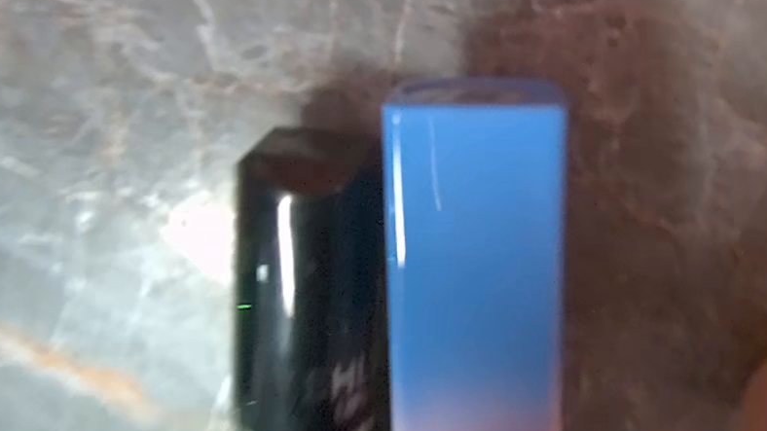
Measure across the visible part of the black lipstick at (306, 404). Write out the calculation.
Actual span ≈ 1.9 cm
Edge pixels: (231, 404), (374, 405)
Apparent span = √((374 − 231)² + (405 − 404)²) = 143 px
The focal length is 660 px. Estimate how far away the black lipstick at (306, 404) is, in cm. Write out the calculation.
Distance = focal length × actual span ÷ apparent span = 660 × 1.9 ÷ 143 = 8.8 cm
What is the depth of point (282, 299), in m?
0.083
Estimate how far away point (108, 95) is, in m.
0.101
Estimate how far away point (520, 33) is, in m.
0.093
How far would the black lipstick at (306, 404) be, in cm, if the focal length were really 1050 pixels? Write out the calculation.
Distance = focal length × actual span ÷ apparent span = 1050 × 1.9 ÷ 143 = 14.0 cm
